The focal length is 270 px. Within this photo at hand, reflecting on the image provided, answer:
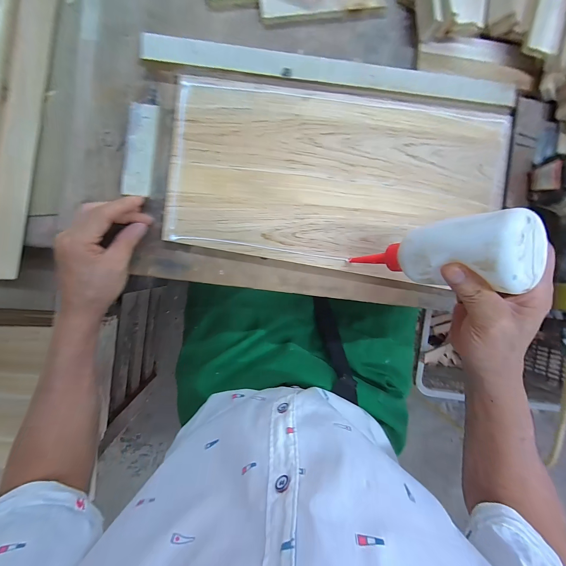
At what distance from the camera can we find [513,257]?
18.2cm

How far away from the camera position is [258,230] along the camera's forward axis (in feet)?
1.095

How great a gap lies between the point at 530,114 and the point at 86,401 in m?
0.655

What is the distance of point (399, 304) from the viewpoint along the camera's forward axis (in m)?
0.365

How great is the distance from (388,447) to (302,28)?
1.796 ft

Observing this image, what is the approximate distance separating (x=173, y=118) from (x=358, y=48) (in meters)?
0.249

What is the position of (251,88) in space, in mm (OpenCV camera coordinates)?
(-39, -236, 328)

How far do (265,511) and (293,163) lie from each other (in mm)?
342

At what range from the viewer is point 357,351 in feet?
1.344

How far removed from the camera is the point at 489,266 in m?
0.191

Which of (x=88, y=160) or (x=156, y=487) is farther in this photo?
(x=88, y=160)

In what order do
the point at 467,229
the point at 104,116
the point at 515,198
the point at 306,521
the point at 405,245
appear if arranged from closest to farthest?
1. the point at 306,521
2. the point at 467,229
3. the point at 405,245
4. the point at 104,116
5. the point at 515,198

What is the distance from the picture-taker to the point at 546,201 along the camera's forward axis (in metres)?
0.343

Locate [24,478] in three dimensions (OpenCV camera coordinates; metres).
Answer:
(-0.246, 0.186, 0.258)

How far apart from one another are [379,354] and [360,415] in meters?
0.102

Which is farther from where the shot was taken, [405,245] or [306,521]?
[405,245]

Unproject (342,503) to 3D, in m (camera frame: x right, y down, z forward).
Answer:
(0.040, 0.151, 0.185)

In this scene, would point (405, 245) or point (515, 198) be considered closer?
point (405, 245)

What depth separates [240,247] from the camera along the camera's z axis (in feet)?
1.098

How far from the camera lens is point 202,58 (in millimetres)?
315

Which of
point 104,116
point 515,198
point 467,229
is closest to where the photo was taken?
point 467,229

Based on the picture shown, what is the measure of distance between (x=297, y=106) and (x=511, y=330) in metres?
0.322

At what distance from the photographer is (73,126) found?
324mm
